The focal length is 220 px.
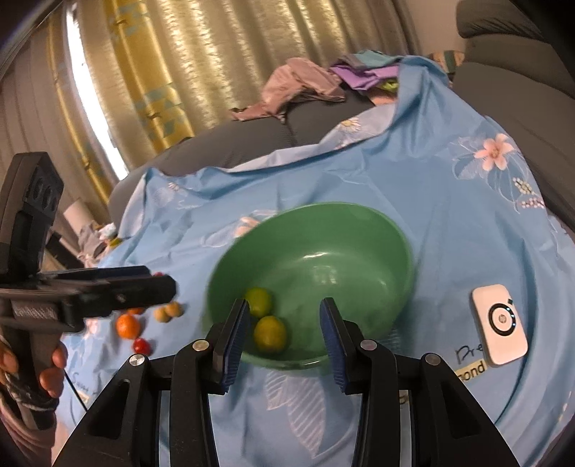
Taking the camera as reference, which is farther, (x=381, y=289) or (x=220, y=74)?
(x=220, y=74)

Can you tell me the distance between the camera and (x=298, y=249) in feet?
0.987

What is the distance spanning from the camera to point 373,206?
371mm

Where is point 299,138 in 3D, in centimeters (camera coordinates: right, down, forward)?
(3.9, -32.0, 60.1)

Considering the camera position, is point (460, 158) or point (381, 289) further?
point (460, 158)

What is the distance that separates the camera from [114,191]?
680 millimetres

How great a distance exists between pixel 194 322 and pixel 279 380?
0.162 metres

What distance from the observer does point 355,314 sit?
222 millimetres

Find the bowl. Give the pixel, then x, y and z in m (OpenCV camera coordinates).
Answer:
[359, 216], at (0.085, -0.035, 0.246)

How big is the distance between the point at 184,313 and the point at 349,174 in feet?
1.418

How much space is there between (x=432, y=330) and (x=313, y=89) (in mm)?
638

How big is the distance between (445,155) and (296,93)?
439 mm

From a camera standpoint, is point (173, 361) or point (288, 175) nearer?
point (173, 361)

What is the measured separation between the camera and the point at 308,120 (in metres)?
0.576

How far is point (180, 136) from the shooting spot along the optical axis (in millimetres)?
951

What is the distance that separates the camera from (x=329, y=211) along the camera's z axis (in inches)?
10.64

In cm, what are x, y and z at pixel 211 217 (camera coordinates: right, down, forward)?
(-19.0, -7.3, 53.4)

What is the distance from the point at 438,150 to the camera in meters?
0.432
